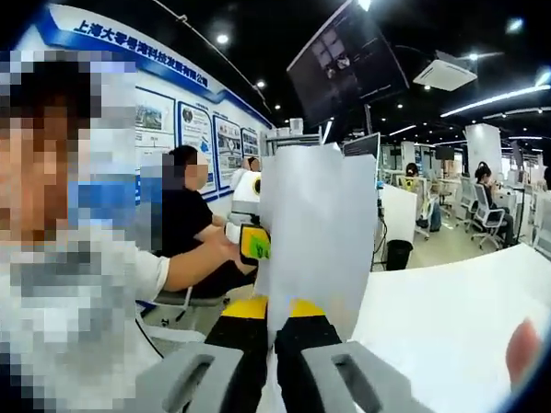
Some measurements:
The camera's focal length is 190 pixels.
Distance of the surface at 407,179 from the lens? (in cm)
197.5
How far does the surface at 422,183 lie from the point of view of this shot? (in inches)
72.7
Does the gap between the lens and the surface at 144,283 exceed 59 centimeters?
no
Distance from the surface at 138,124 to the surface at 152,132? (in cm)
17.8
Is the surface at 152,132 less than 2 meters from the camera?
yes
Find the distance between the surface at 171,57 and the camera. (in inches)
55.7
